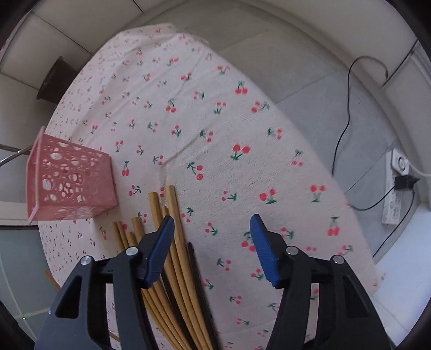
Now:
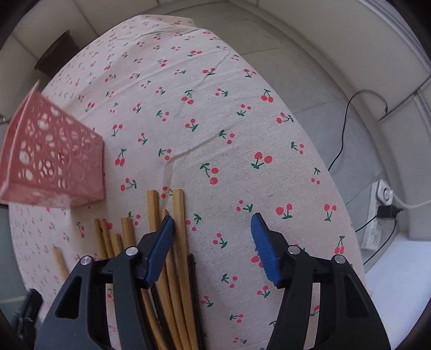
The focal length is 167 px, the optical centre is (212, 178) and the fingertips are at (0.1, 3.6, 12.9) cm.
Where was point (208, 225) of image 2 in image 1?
[200, 216]
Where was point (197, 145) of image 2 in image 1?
[183, 147]
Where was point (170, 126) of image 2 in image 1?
[160, 135]
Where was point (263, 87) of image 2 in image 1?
[237, 80]
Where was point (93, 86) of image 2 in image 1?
[93, 110]
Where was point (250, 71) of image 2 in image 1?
[223, 67]
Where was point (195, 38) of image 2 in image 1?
[172, 45]
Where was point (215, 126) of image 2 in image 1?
[196, 127]
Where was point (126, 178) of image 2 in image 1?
[132, 185]
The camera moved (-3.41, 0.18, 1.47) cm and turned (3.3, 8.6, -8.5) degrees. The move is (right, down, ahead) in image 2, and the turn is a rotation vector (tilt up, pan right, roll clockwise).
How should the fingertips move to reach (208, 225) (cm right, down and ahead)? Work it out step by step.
Same point in image 1: (200, 216)
Lens distortion: small
Corrected for the turn = (200, 216) rotated by (-3.3, -8.6, 8.5) degrees = (168, 223)
Disparity in x = 168 - 208 = -40 px
Pixels from centre = 168 - 212 = -44 px
Depth = (focal length * move right - pixels from centre * move ahead) / disparity = (167 * (-3.41) - (-44) * 1.47) / (-40) = (-569.47 - (-64.68)) / (-40) = -504.79 / (-40) = 12.6 cm
Right of the camera ~ -0.3 cm
Down from the camera ~ 3.7 cm
From the fingertips = (right, down, depth) - fingertips = (-0.3, 3.7, 12.6) - (0.1, 3.6, 12.9) = (-0.4, 0.1, -0.3) cm
Is that point where the fingertips would close? yes
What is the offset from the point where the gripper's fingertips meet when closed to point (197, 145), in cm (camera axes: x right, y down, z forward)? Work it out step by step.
Same point in image 1: (183, 147)
Lens distortion: small
Corrected for the turn = (183, 147) rotated by (-3.3, -8.6, 8.5) degrees = (161, 150)
Disparity in x = 161 - 197 = -36 px
Pixels from centre = 161 - 212 = -51 px
Depth = (focal length * move right - pixels from centre * move ahead) / disparity = (167 * (-3.41) - (-51) * 1.47) / (-36) = (-569.47 - (-74.97)) / (-36) = -494.5 / (-36) = 13.7 cm
Right of the camera = (x - centre x) * depth / focal length = (197 - 212) * 13.7 / 167 = -1.2 cm
Down from the camera = (y - centre y) * depth / focal length = (145 - 178) * 13.7 / 167 = -2.7 cm
From the fingertips = (right, down, depth) - fingertips = (-1.2, -2.7, 13.7) - (0.1, 3.6, 12.9) = (-1.3, -6.3, 0.8) cm
Is that point where the fingertips would close? no
